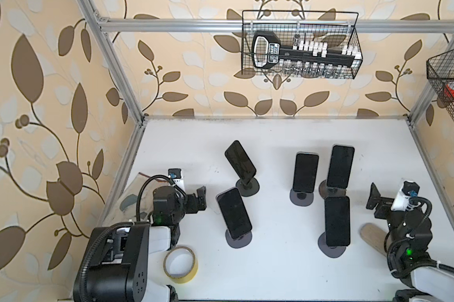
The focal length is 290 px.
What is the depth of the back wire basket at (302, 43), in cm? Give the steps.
Physical size ≈ 21.7 cm
Edges: (301, 76), (303, 10)
Apparent size = √((303 − 301)² + (76 − 10)²) = 66 px
Depth = focal length × physical size / apparent size = 290 × 21.7 / 66 = 95.3 cm
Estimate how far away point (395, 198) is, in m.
0.759
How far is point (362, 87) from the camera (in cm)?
113.6
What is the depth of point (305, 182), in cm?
92.1
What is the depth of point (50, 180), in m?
0.757
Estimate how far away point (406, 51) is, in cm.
102.2
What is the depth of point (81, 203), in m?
0.885
